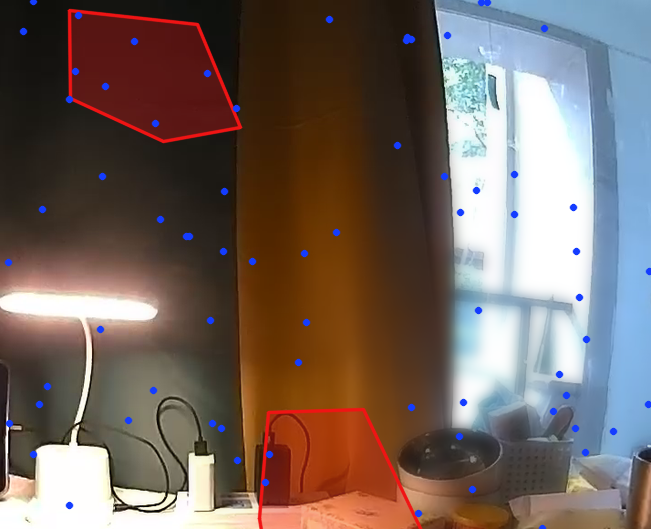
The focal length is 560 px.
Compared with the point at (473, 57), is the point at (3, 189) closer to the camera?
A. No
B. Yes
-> B. Yes
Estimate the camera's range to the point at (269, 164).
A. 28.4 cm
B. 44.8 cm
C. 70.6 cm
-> C. 70.6 cm
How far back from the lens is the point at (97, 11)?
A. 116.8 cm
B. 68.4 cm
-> B. 68.4 cm
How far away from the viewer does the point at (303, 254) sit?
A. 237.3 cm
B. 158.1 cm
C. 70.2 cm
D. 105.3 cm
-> C. 70.2 cm
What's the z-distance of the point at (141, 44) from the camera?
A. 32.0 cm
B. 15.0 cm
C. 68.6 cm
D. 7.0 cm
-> C. 68.6 cm
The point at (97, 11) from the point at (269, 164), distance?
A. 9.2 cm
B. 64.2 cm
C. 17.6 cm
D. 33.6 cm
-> D. 33.6 cm
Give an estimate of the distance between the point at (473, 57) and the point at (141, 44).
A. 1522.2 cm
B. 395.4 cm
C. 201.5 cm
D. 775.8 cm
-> C. 201.5 cm
